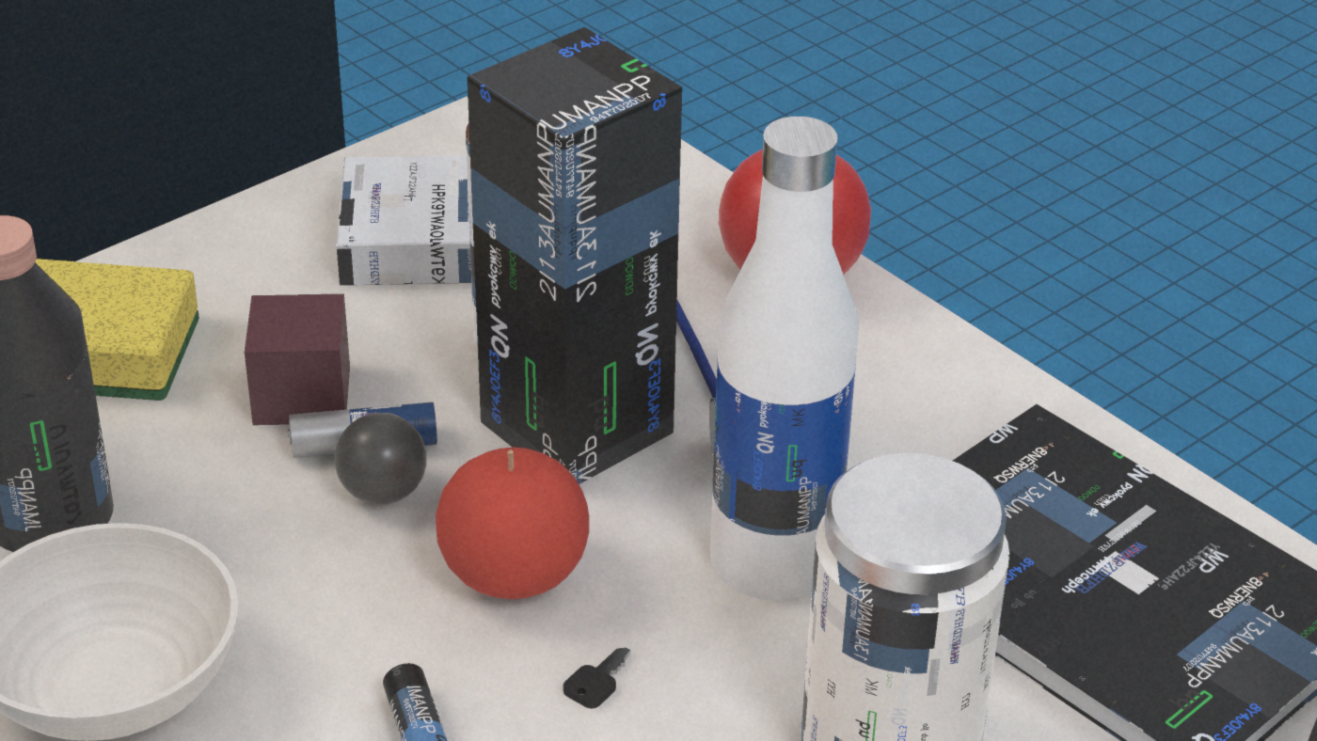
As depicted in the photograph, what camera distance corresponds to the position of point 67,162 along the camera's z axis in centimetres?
158.5

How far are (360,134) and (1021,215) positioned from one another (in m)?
0.720

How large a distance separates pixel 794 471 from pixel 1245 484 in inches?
48.90

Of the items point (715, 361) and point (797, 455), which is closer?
point (797, 455)

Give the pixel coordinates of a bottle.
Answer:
(783, 374)

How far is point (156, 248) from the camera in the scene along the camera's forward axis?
1.301m

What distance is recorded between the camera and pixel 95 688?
3.407ft

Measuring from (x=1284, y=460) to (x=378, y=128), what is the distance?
40.91 inches

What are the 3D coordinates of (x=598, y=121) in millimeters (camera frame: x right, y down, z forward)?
(-26, -107, 1037)

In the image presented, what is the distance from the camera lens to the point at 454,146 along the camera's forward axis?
1.385 metres

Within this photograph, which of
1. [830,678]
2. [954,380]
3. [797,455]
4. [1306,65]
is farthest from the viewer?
[1306,65]

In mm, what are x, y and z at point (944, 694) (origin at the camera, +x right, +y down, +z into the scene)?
(114, 128, 953)

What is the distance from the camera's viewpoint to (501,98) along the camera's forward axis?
3.448ft

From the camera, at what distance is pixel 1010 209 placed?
253.3cm

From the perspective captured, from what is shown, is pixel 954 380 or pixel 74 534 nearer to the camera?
pixel 74 534

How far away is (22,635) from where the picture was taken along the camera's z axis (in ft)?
3.441

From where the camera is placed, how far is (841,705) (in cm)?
96.8

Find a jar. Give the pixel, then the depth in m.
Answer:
(905,603), 0.922 m

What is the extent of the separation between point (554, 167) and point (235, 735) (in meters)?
0.279
